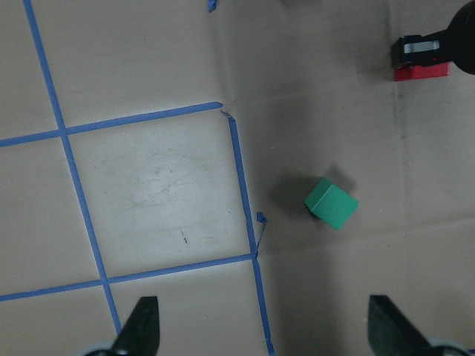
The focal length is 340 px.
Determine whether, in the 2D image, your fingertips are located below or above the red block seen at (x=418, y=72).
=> In the 2D image, the fingertips are below the red block seen at (x=418, y=72).
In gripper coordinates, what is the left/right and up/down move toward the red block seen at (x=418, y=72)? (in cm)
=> Go 21.3 cm to the right and 16.2 cm up.
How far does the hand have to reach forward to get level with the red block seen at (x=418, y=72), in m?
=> 0.300 m.
